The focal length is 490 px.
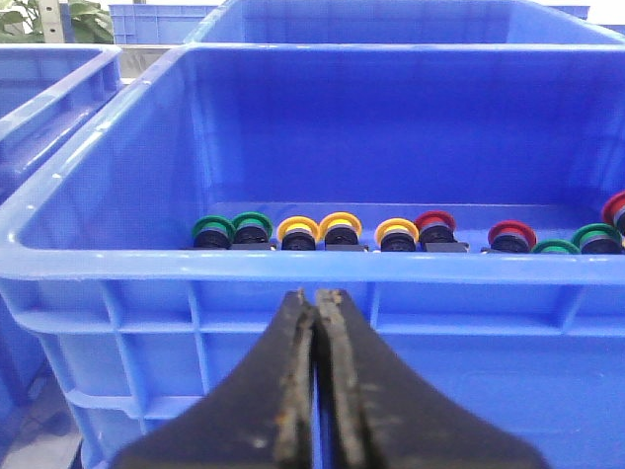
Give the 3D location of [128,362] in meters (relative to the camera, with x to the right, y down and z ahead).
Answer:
(-0.071, 0.050, 0.192)

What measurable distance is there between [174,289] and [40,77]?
36.3 cm

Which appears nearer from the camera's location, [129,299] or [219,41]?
[129,299]

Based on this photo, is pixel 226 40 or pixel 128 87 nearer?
pixel 128 87

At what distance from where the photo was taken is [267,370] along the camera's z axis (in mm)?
78

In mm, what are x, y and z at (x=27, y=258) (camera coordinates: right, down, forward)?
(-99, 8, 171)

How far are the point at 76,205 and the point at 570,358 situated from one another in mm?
224

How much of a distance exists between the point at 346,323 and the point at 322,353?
1.3 centimetres

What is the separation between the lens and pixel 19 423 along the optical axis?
0.980 feet

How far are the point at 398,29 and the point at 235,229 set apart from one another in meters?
0.42

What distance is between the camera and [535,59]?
1.374 feet

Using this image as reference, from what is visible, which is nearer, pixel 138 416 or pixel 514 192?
pixel 138 416

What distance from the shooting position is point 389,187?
0.49 m

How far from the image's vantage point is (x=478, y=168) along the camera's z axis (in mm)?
477

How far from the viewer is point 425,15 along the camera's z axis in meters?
0.66

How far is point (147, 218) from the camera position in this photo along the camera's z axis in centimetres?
32.1

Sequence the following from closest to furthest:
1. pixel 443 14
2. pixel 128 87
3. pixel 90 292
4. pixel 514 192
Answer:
pixel 90 292, pixel 128 87, pixel 514 192, pixel 443 14

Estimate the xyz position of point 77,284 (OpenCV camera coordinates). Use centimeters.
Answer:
(-8.3, 1.8, 17.5)

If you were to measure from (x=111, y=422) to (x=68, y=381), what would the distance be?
1.19 inches

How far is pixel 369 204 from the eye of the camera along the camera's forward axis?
49.7cm

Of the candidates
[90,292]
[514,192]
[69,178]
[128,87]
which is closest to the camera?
[90,292]

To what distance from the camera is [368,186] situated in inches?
19.22

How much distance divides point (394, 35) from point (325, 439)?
66.5cm
